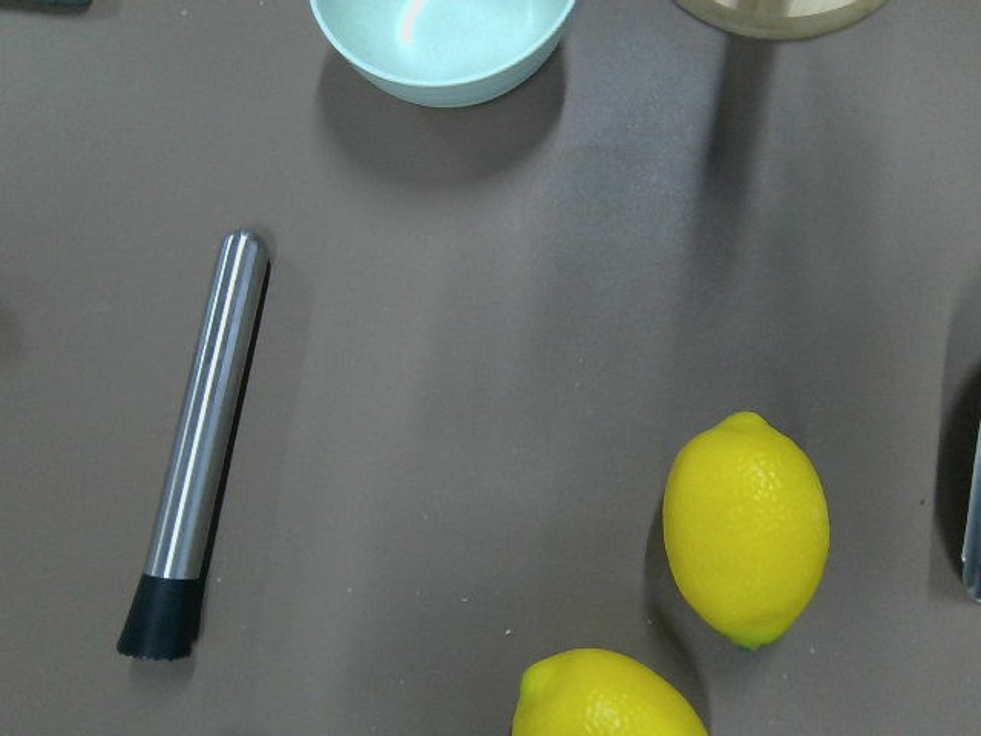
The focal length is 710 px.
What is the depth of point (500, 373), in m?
0.351
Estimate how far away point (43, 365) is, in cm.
37.7
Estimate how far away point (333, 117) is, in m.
0.388
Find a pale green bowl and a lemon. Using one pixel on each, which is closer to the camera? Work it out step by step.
Pale green bowl: pixel (431, 52), depth ≈ 38.4 cm
Lemon: pixel (747, 535), depth ≈ 26.6 cm
Depths: 26.6 < 38.4
Answer: lemon
